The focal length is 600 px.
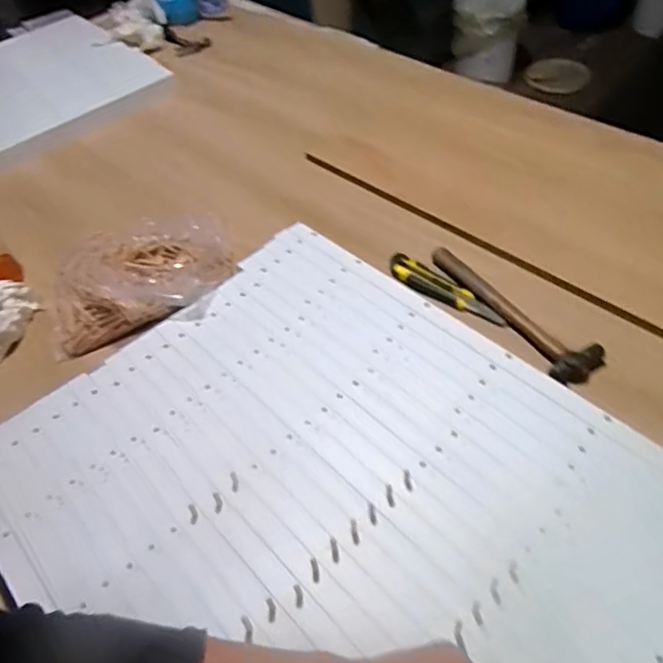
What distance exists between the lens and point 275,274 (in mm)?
852

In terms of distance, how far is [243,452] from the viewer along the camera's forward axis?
0.654m

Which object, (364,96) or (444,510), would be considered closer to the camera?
(444,510)

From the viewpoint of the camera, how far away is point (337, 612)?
21.33 inches

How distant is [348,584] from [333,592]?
16 millimetres

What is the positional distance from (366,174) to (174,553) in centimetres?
74.5

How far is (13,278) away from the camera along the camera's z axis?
92.1cm

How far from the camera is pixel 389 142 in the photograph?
3.777 feet

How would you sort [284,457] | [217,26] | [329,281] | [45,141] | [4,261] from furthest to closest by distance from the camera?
[217,26], [45,141], [4,261], [329,281], [284,457]

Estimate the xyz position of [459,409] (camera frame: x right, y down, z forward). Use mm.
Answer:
(143, 87, 667)

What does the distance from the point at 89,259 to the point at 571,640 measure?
79.1cm

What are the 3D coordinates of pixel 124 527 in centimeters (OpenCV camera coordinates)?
(-21.3, 20.1, 61.3)

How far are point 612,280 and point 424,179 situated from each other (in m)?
0.353

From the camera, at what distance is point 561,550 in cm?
55.8

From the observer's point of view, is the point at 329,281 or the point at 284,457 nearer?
the point at 284,457

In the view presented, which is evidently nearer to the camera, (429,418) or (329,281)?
(429,418)

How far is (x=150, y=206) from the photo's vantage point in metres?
1.172

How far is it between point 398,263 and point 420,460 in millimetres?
341

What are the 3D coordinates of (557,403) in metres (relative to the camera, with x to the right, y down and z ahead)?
(0.252, 0.080, 0.664)

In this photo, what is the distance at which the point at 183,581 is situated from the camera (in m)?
0.573

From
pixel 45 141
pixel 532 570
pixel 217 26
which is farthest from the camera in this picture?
pixel 217 26

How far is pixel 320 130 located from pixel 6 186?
596mm

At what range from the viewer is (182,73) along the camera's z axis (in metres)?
1.369
